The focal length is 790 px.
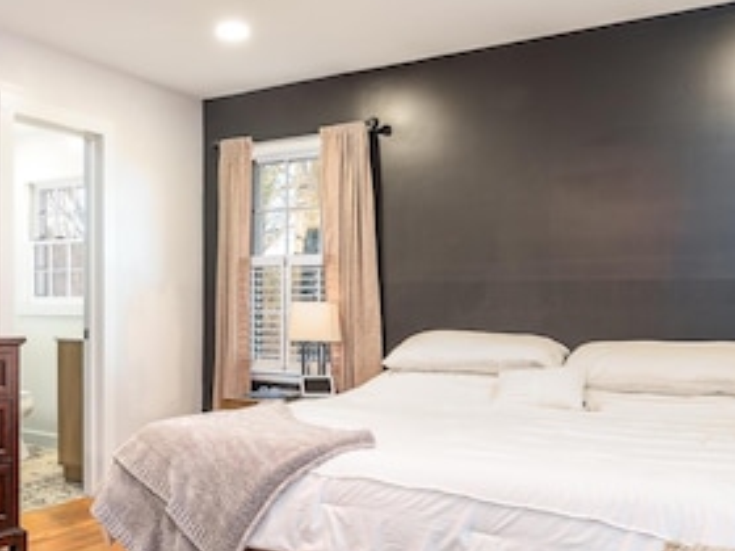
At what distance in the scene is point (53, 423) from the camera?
5.75 metres

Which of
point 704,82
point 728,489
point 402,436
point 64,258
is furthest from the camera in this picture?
point 64,258

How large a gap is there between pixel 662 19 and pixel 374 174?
1.62 metres

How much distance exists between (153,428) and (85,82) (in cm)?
252

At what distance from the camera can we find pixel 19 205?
591cm

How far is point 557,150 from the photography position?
14.3ft

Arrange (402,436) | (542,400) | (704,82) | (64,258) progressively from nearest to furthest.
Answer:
(402,436), (542,400), (704,82), (64,258)

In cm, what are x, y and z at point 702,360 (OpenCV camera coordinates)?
(137, 37, 360)

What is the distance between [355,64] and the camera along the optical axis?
4735 millimetres

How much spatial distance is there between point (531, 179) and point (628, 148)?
0.48 metres

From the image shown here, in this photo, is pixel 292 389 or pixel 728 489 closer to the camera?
pixel 728 489

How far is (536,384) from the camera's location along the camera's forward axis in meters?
3.50

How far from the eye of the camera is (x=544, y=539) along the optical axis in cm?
199

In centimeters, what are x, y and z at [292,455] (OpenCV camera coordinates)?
(-24, 55, 236)

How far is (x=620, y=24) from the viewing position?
4.26m

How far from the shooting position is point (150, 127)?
16.0 ft

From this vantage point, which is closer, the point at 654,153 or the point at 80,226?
the point at 654,153

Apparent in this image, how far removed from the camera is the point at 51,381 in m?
5.67

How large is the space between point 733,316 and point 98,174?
336 cm

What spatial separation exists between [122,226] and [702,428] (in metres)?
3.19

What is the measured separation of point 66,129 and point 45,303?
6.52ft

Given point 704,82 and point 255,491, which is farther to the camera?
point 704,82

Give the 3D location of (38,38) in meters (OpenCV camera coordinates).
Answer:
(-1.74, -1.25, 3.98)
